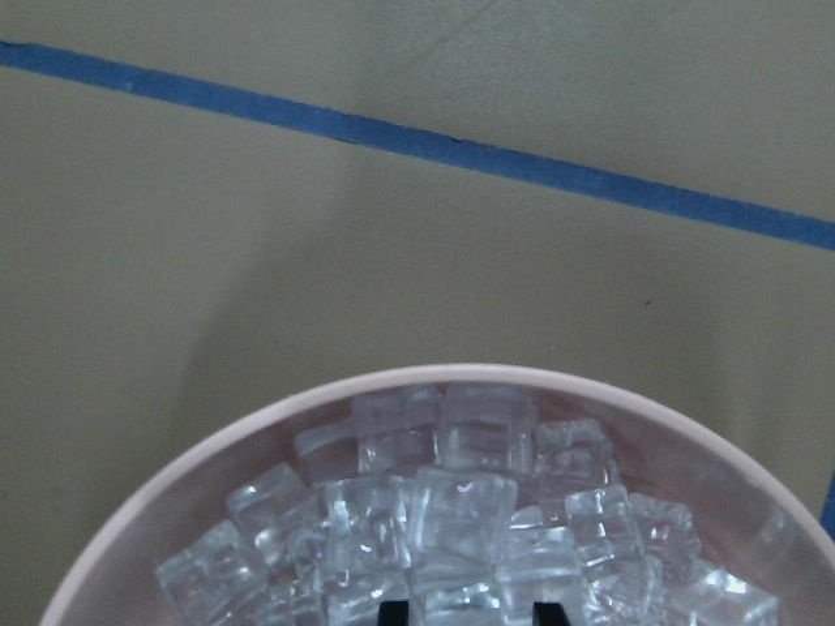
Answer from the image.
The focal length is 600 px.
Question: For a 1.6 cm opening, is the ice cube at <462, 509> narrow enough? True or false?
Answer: false

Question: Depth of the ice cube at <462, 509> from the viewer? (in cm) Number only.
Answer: 16.4

